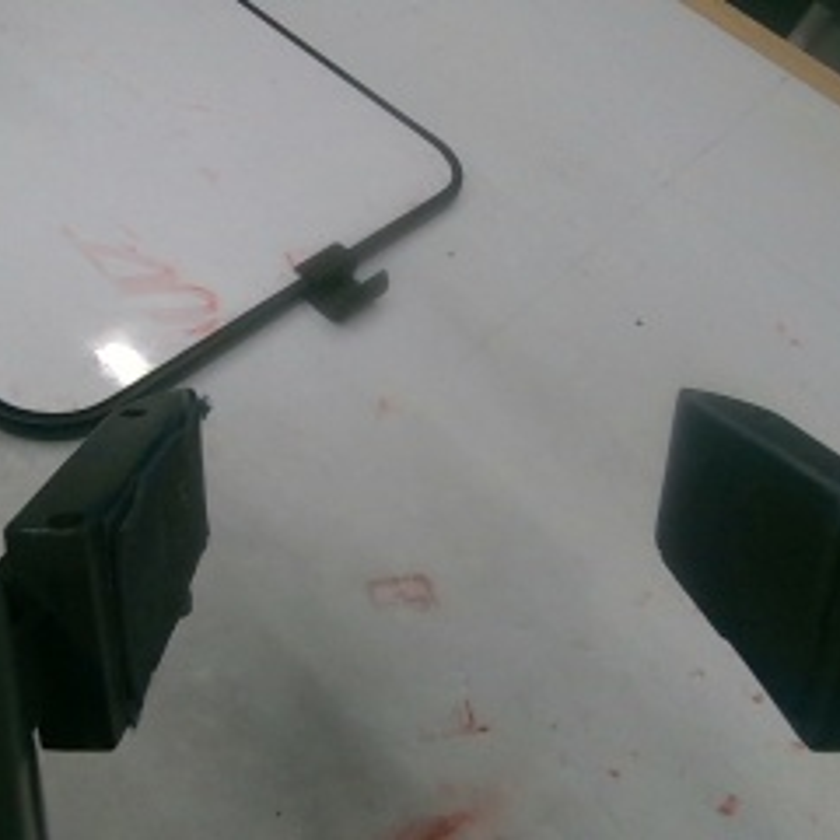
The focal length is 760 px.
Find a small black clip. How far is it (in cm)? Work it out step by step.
Location: (341, 281)
Edges: (320, 252), (360, 305)
Apparent size = sqrt((360 - 320)^2 + (305 - 252)^2) = 66 px
True size: about 1.7 cm
Depth = focal length * true size / apparent size = 760 * 1.7 / 66 = 19.6 cm
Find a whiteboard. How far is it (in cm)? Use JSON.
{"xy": [71, 159], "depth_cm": 19.5}
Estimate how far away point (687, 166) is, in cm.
28.7
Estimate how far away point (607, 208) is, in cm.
25.6
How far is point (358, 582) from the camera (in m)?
0.154
